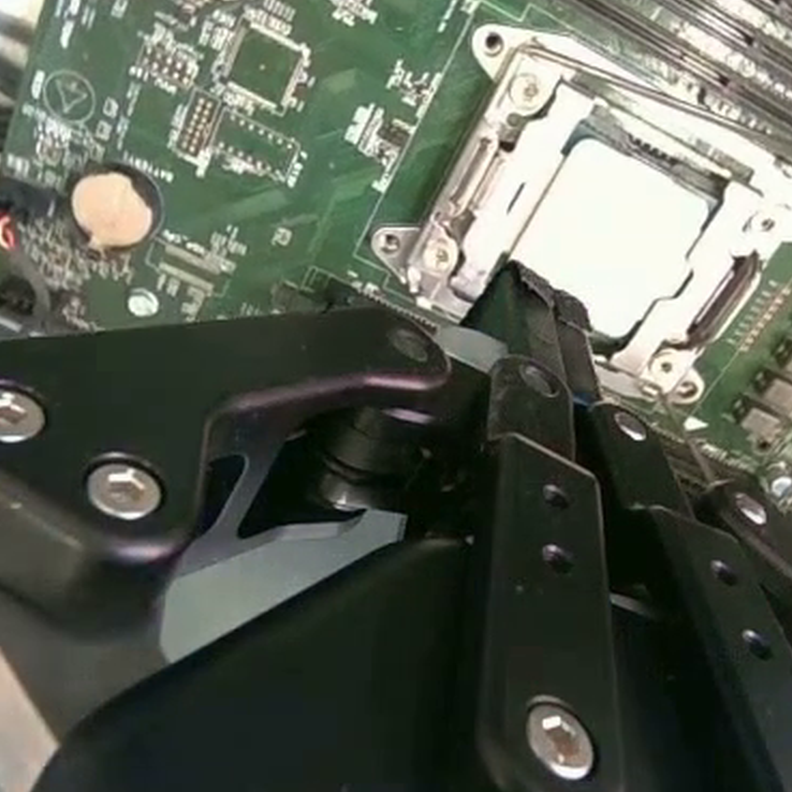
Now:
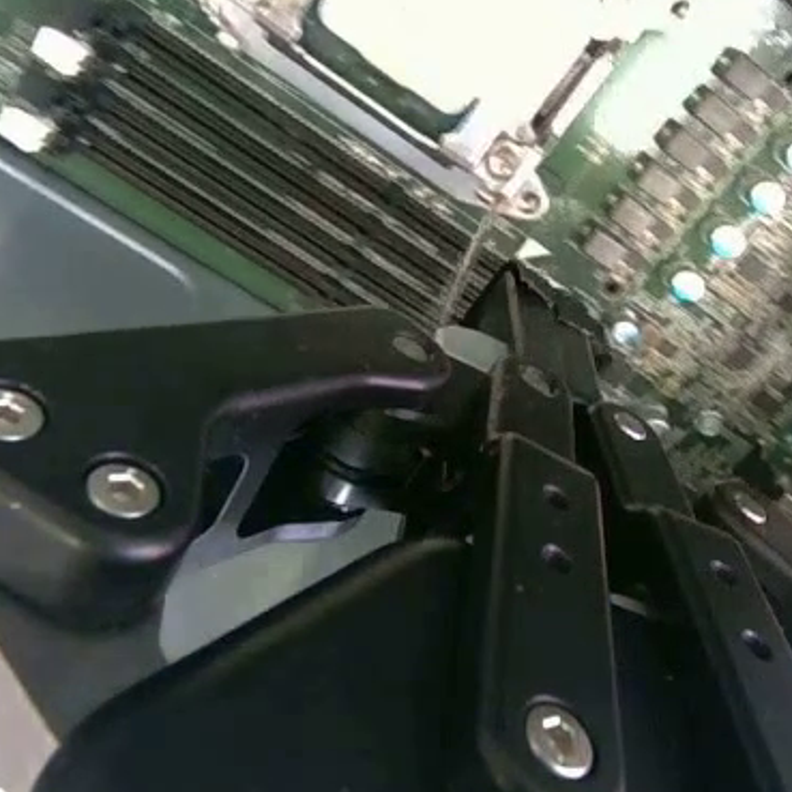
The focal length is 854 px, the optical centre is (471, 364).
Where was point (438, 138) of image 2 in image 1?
[608, 355]
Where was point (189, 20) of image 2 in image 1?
[388, 286]
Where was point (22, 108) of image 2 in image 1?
hidden
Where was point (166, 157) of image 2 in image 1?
hidden
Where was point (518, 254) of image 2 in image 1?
[681, 430]
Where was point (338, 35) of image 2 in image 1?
hidden
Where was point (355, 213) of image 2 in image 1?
hidden
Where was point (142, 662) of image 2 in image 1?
on the gripper
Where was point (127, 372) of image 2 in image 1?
on the gripper
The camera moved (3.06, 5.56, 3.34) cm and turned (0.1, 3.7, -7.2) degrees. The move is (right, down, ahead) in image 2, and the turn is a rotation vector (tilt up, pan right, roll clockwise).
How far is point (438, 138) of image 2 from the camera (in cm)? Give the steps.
Same point in image 1: (608, 355)
Lens distortion: small
Without the rotation = (608, 355) rotated by (-0.1, -3.7, 7.2) degrees = (552, 370)
Disparity in y = 370 - 138 = 232 px
Pixels from centre = 370 - 364 = 6 px
Depth = (focal length × move down - pixels from centre × move ahead) / disparity = (854 × 5.56 - 6 × 3.34) / 232 = (4748.24 - 20.04) / 232 = 4728.2 / 232 = 20.4 cm
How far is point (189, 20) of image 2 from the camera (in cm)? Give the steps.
Same point in image 1: (388, 286)
Lens distortion: small
Without the rotation = (388, 286) rotated by (-0.1, -3.7, 7.2) degrees = (343, 274)
Disparity in y = 274 - 20 = 254 px
Pixels from centre = 274 - 364 = -90 px
Depth = (focal length × move down - pixels from centre × move ahead) / disparity = (854 × 5.56 - (-90) × 3.34) / 254 = (4748.24 - (-300.6)) / 254 = 5048.84 / 254 = 19.9 cm
